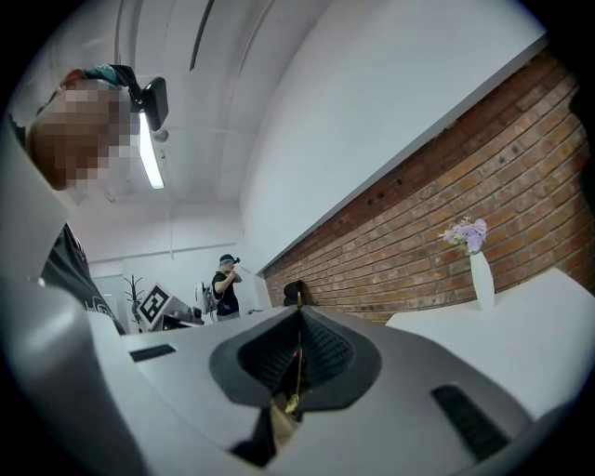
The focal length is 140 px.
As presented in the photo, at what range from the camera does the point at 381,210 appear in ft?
2.280

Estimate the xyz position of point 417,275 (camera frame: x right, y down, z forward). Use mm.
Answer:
(579, 184, 552)

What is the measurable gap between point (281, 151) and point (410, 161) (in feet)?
3.697

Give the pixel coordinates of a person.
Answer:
[224,278]

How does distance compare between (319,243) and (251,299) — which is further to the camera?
(251,299)

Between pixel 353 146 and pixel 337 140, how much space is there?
127 mm

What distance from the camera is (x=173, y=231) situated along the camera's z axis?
227.5cm

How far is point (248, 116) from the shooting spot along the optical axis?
151.2 centimetres

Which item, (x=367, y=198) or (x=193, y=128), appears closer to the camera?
(x=367, y=198)

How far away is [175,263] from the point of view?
2.100m

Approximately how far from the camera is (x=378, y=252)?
73.2cm

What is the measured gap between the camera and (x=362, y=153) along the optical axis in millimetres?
594

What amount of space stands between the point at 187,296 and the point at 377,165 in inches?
120.22

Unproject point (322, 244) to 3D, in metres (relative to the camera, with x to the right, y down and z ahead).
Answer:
(0.190, 0.058, 1.138)

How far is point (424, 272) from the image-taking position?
0.526 metres

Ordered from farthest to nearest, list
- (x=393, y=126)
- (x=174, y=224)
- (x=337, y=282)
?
(x=174, y=224) → (x=337, y=282) → (x=393, y=126)

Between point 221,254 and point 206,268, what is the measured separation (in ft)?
1.303

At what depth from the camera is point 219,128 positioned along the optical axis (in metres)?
1.528
